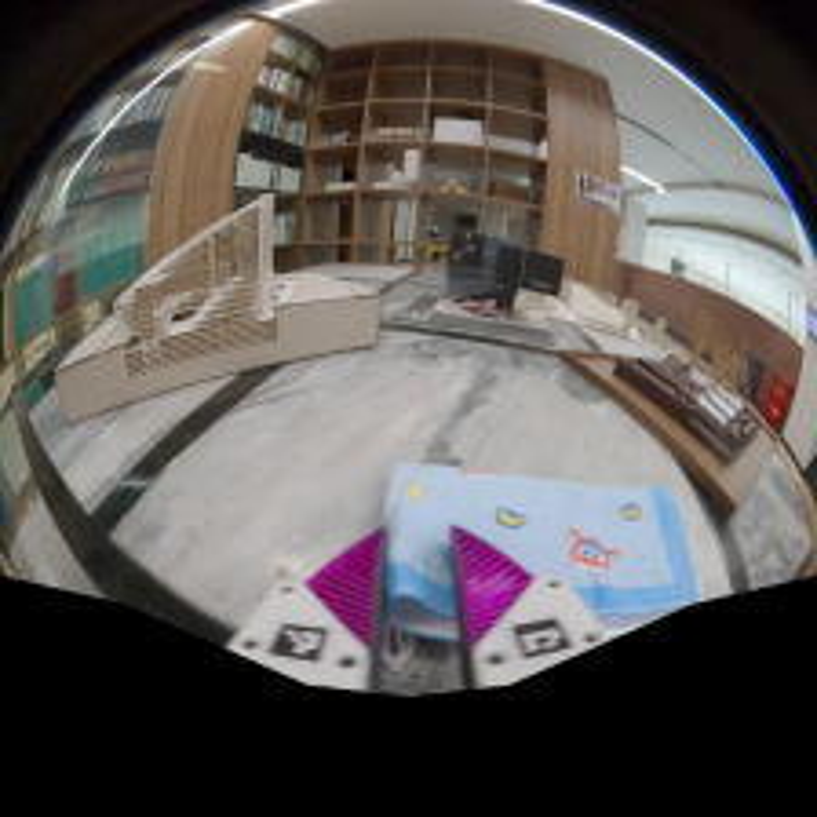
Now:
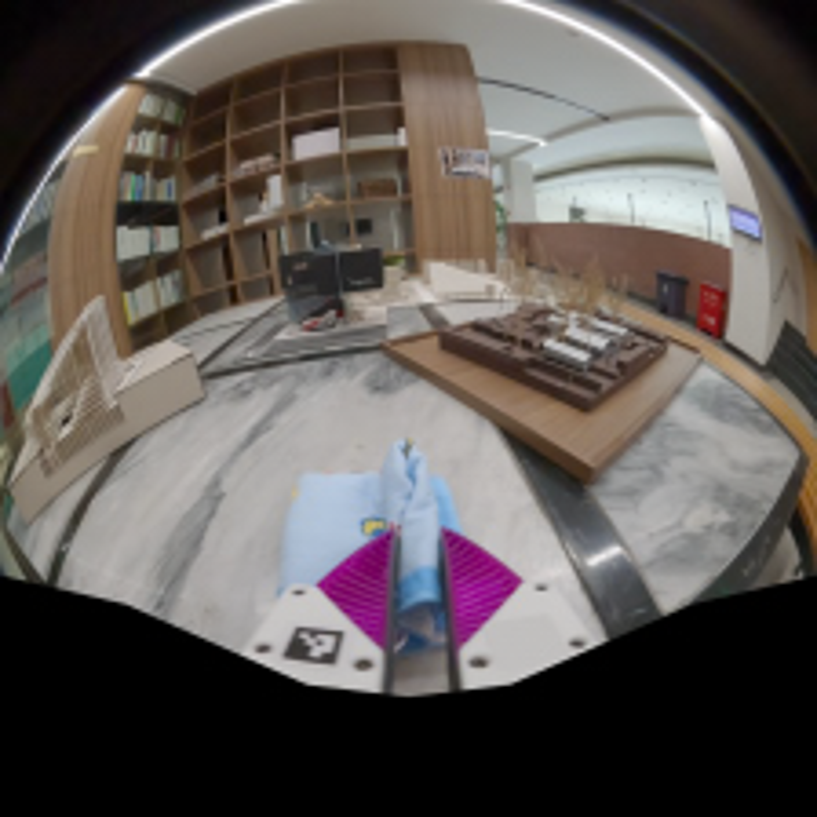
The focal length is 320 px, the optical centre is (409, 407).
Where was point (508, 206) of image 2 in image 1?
[619, 242]
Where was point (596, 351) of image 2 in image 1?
[728, 418]
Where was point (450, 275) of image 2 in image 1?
[590, 301]
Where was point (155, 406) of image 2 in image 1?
[319, 336]
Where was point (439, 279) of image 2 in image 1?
[581, 301]
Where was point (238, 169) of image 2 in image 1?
[375, 133]
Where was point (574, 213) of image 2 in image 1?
[675, 266]
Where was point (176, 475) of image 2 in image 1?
[375, 424]
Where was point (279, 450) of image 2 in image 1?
[506, 428]
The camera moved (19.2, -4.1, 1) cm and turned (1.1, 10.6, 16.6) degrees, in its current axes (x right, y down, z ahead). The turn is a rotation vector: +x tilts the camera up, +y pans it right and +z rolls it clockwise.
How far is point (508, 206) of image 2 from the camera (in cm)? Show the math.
In image 1: (619, 242)
Lens distortion: too large to triangulate
Depth ≈ 578.9 cm
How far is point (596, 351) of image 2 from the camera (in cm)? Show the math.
In image 1: (728, 418)
Lens distortion: too large to triangulate
Depth ≈ 41.1 cm
